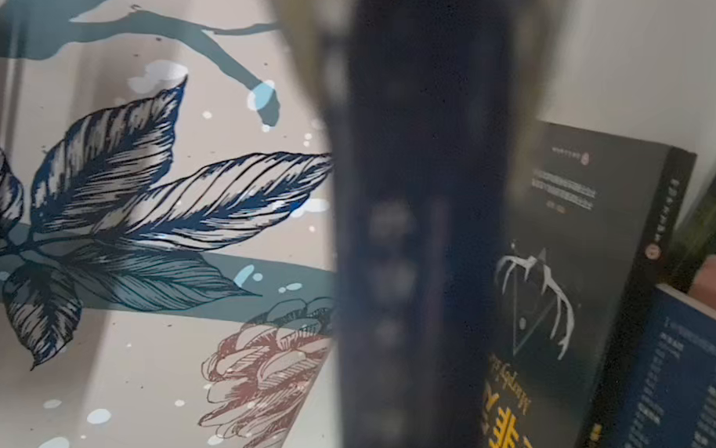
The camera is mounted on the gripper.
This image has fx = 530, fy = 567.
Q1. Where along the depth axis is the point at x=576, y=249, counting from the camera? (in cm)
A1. 26.1

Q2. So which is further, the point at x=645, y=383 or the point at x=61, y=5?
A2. point at x=61, y=5

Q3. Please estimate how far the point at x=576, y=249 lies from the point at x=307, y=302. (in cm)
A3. 39.7

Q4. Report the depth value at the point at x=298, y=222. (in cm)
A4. 54.6

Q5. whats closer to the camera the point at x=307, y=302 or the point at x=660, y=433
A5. point at x=660, y=433

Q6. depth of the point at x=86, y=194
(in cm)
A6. 47.8

